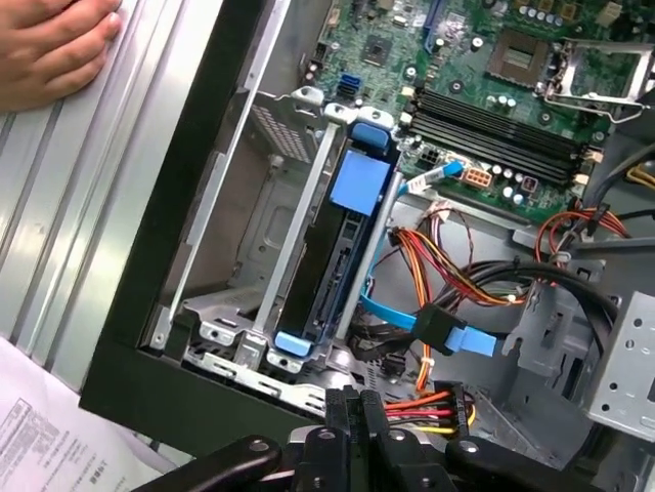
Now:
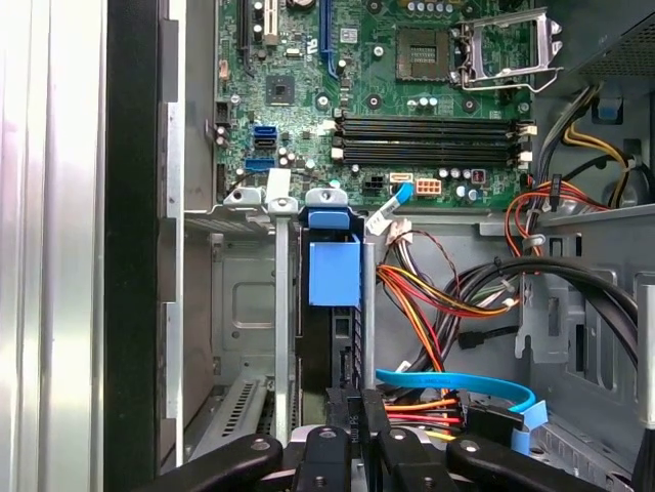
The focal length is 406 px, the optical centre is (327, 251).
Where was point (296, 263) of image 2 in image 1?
[330, 167]
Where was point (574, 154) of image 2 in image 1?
[632, 196]
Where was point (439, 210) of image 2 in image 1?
[481, 205]
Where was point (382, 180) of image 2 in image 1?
[437, 156]
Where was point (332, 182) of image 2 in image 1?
hidden
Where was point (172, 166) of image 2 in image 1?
[261, 50]
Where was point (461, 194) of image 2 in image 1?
[506, 194]
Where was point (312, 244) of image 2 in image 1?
[349, 151]
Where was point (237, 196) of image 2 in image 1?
[304, 92]
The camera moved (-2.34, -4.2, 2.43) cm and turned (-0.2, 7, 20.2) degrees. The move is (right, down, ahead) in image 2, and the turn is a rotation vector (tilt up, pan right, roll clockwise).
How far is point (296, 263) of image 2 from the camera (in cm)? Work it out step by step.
In image 1: (330, 167)
Lens distortion: small
Without the rotation = (330, 167) rotated by (0.2, -7, -20.2) degrees = (251, 178)
Parallax in y = 178 - 263 = -85 px
Pixels from centre = 178 - 251 = -73 px
Depth = (focal length × move down - pixels from centre × move ahead) / parallax = (406 × (-4.2) - (-73) × 2.43) / (-85) = (-1705.2 - (-177.39)) / (-85) = -1527.81 / (-85) = 18.0 cm
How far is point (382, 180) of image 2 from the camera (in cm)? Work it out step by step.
In image 1: (437, 156)
Lens distortion: small
Without the rotation = (437, 156) rotated by (0.2, -7, -20.2) degrees = (348, 133)
Parallax in y = 133 - 180 = -47 px
Pixels from centre = 133 - 251 = -118 px
Depth = (focal length × move down - pixels from centre × move ahead) / parallax = (406 × (-4.2) - (-118) × 2.43) / (-47) = (-1705.2 - (-286.74)) / (-47) = -1418.46 / (-47) = 30.2 cm
